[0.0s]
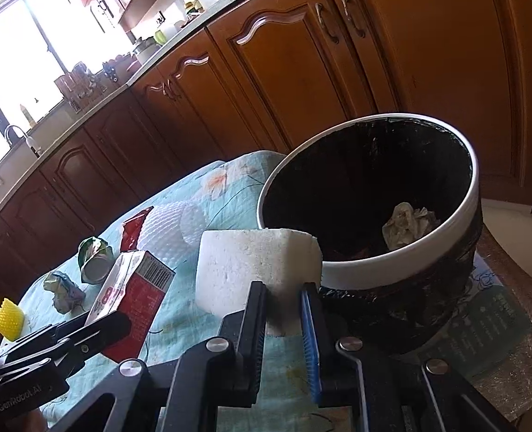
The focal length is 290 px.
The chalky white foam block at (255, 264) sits 0.132 metres from the camera.
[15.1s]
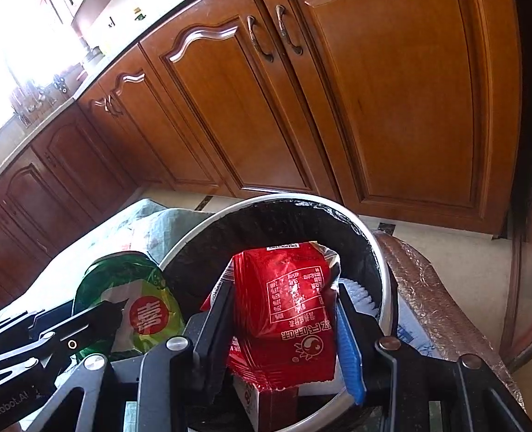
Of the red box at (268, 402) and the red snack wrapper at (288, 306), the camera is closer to the red snack wrapper.
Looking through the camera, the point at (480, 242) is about 0.579 metres away.
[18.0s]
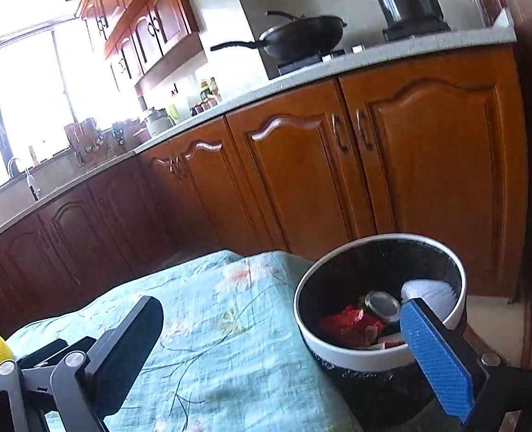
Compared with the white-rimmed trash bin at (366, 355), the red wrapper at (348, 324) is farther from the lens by 0.088 metres.
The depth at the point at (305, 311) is 0.318 metres.
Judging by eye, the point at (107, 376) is 0.066 metres from the camera.
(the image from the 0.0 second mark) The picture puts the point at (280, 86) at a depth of 0.810 metres.
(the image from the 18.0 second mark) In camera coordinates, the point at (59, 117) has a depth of 1.617 metres.
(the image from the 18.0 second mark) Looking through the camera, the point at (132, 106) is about 2.037 metres away.
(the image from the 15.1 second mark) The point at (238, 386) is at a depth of 0.214 metres.
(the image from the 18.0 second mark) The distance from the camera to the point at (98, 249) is 1.413 metres.
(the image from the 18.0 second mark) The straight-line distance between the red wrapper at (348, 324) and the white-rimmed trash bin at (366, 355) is 0.088 metres.
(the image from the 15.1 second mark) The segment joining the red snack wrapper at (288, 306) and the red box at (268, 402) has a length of 0.121 metres.
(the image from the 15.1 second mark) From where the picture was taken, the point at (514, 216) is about 0.551 metres away.
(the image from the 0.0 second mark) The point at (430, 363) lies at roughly 0.064 metres from the camera.
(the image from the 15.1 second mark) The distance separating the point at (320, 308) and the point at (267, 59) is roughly 0.571 metres.
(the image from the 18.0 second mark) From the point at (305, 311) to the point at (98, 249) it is 1.481 metres.
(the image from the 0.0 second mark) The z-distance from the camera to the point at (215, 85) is 0.979 metres.
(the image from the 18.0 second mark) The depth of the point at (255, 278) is 0.436 metres.
